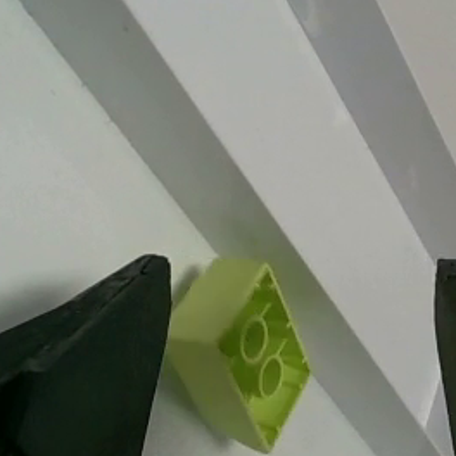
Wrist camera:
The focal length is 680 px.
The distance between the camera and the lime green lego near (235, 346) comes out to 7 inches.
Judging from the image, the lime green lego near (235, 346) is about 2 inches long.
